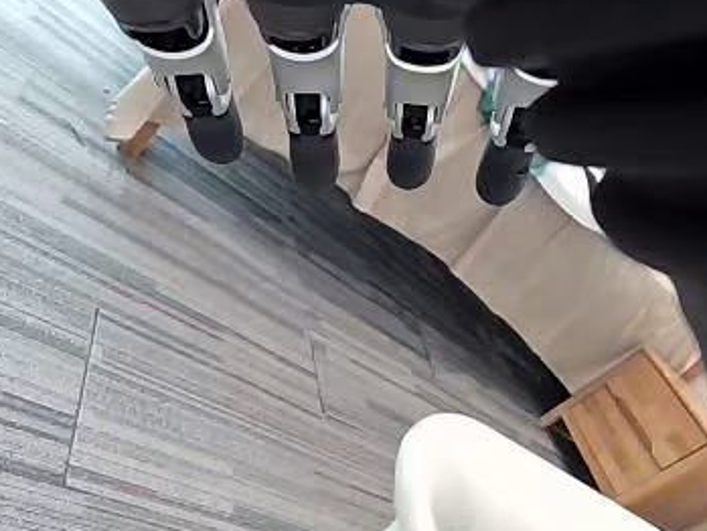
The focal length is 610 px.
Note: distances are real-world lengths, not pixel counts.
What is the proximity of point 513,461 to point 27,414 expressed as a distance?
29.27 inches

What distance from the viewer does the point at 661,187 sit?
0.183 ft

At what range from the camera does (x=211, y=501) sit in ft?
2.757

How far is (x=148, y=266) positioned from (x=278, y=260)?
0.406m

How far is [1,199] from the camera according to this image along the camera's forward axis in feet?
3.150

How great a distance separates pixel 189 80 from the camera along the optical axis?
0.483 ft

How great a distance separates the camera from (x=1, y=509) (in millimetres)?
656

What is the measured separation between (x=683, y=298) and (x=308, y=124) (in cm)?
12.1

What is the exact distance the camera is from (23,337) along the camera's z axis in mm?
821

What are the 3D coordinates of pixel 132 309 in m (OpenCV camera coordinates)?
(-0.337, 0.068, 0.996)

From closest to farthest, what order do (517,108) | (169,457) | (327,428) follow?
(517,108), (169,457), (327,428)

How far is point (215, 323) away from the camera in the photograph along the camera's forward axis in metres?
1.125

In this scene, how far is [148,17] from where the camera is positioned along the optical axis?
11.7 centimetres

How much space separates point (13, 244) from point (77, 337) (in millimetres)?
166

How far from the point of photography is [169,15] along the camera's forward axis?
11.8 cm

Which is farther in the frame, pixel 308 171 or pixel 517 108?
pixel 308 171

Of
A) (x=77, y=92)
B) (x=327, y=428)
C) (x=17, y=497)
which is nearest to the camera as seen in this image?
(x=17, y=497)

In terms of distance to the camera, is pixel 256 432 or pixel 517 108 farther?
pixel 256 432

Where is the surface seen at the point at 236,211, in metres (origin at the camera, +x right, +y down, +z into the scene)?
(-0.270, -0.124, 1.474)

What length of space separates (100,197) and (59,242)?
17.8 centimetres

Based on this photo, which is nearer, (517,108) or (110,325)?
(517,108)

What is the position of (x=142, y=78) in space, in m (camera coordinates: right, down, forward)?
(-0.392, -0.353, 1.213)

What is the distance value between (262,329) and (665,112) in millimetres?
1188
